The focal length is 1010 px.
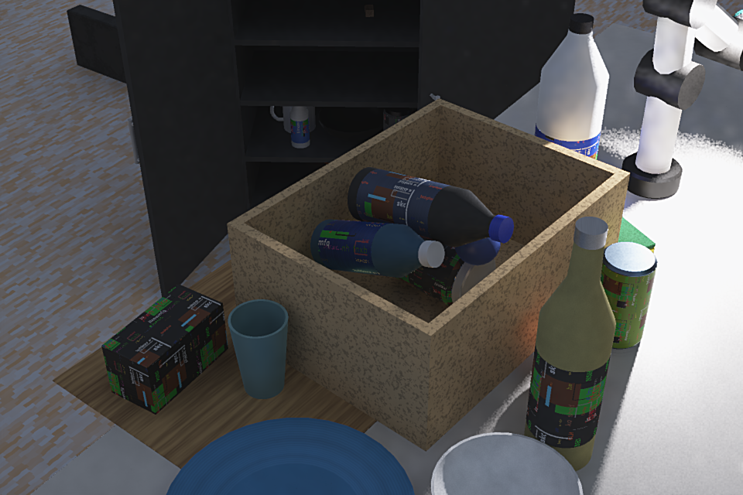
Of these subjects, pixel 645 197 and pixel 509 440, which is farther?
pixel 645 197

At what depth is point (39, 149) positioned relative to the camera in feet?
10.27

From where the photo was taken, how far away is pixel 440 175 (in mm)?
1458

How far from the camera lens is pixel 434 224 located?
1.16 meters

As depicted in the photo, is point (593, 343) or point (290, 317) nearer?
point (593, 343)

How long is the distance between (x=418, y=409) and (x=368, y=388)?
73 millimetres

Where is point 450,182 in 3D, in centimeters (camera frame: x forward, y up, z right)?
(145.1, 9.3, 11.4)

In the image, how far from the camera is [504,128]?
4.396 ft

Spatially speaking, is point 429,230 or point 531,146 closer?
point 429,230

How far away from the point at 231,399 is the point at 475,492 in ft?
1.01

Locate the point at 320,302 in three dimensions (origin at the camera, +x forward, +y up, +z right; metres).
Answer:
(1.112, -0.061, -0.056)

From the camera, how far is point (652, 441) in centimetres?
112.2

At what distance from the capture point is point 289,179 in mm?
2956

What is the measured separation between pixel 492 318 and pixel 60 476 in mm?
498

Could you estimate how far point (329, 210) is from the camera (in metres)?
1.29

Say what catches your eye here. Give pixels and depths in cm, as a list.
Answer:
- can (628, 289): 118.3 cm
- bottle (425, 208): 116.2 cm

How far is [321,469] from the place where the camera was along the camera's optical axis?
1.08m

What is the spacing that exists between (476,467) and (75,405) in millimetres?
1403
